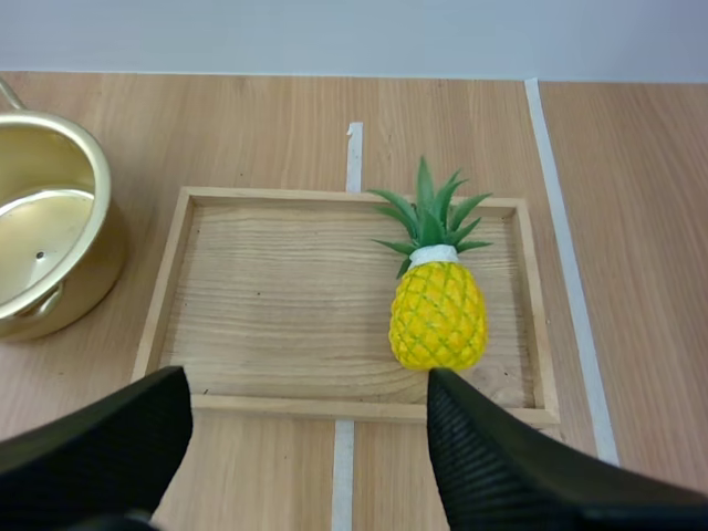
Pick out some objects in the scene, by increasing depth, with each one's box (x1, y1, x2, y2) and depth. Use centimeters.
- yellow toy pineapple: [369, 157, 490, 369], 23.5 cm
- wooden tray: [133, 188, 559, 427], 30.0 cm
- gold metal pot: [0, 79, 126, 341], 32.0 cm

